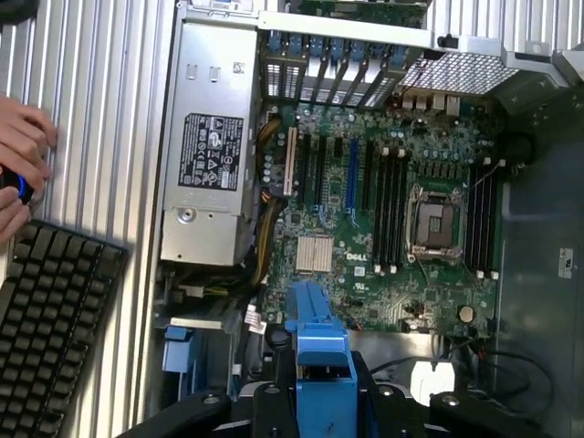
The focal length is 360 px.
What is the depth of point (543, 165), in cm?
41.1
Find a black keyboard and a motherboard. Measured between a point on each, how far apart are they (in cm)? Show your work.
Black keyboard: pixel (50, 319), depth ≈ 43.1 cm
Motherboard: pixel (392, 210), depth ≈ 46.7 cm
Offset across the image ≈ 44.5 cm
Depth offset = 46.7 − 43.1 = 3.6 cm
Straight-line distance = √(offset across the image² + depth offset²) = √(44.5² + 3.6²) = 44.6 cm
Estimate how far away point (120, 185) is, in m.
0.471
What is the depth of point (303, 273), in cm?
45.4
